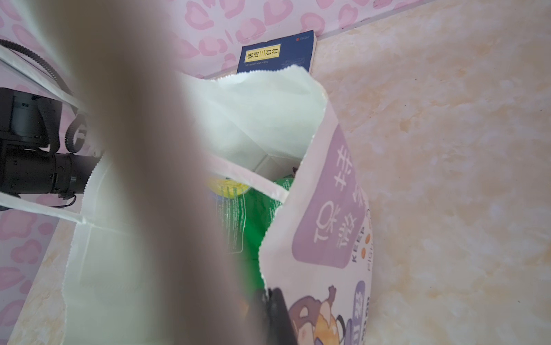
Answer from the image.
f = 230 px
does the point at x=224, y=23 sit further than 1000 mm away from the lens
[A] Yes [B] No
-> [B]
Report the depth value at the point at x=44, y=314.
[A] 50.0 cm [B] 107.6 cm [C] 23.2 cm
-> [A]
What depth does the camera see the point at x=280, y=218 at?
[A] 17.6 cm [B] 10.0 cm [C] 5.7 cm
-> [B]
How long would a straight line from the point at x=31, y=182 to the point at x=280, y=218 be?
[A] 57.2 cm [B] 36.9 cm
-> [B]
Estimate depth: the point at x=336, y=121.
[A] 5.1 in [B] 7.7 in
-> [A]
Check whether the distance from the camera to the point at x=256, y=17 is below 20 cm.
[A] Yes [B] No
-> [B]
